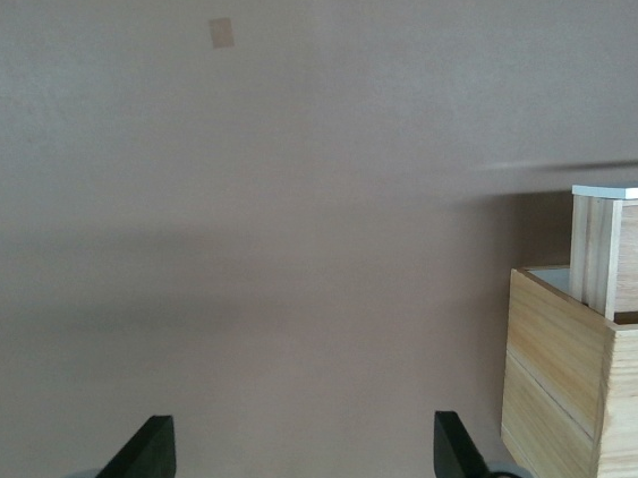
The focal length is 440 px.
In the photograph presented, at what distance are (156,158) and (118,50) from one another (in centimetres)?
12.1

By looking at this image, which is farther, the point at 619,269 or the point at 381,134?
the point at 381,134

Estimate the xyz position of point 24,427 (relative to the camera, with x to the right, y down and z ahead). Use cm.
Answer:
(-39.7, 25.5, 59.3)

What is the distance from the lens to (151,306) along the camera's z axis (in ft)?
1.839

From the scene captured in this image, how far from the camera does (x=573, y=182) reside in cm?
53.9

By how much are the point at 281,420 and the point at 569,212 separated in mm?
470

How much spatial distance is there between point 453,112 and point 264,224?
263 mm

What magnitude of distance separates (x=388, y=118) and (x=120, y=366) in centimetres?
46.4

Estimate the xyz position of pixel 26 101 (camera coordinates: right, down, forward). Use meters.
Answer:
(-0.329, -0.155, 0.508)

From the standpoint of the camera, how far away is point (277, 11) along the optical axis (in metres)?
0.493

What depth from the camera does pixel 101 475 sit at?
116 mm

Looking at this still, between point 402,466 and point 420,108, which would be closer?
point 420,108

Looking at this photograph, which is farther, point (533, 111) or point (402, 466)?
point (402, 466)

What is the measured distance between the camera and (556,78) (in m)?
0.513

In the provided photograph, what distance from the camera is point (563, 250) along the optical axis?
0.556 metres

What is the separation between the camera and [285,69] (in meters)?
0.506

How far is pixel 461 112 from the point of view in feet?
1.703

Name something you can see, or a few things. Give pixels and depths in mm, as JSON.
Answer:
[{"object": "drawer", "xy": [636, 250], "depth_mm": 432}]
